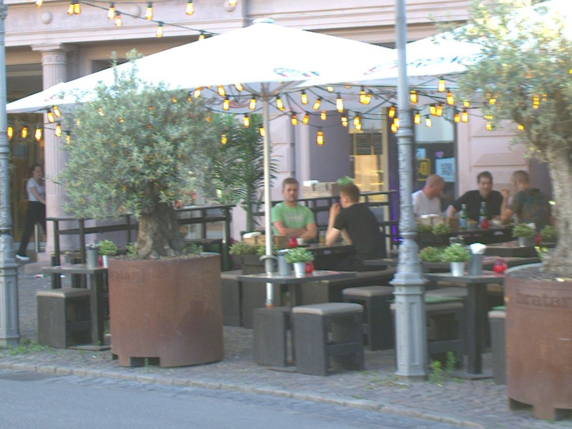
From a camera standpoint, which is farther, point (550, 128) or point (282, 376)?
point (282, 376)

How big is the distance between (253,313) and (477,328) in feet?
12.3

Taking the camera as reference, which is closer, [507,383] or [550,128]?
[550,128]

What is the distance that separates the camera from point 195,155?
43.0 ft

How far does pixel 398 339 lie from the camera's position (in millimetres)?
14141

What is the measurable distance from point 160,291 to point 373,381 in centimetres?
227

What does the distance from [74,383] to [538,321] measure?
4.19 meters

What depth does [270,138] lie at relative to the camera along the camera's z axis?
18.4 meters

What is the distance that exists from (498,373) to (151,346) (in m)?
3.01

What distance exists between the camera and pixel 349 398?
11302 mm

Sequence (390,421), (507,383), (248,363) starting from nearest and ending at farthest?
(390,421)
(507,383)
(248,363)

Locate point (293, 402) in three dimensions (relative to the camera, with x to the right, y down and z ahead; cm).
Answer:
(5, 132, 1150)

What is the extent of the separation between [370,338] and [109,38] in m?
11.4

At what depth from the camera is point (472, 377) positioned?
467 inches

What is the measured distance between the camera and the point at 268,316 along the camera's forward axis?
52.8 ft

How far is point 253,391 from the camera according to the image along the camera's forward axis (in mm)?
12091

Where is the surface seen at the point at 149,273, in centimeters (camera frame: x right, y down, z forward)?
(-112, 49, 1337)

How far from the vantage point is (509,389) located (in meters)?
11.3

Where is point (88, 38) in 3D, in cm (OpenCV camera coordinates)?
(-283, -250, 2309)

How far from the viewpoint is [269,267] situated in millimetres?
15877

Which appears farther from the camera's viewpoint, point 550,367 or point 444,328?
point 444,328

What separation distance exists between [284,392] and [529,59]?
337 centimetres

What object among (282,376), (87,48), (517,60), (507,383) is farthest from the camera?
(87,48)
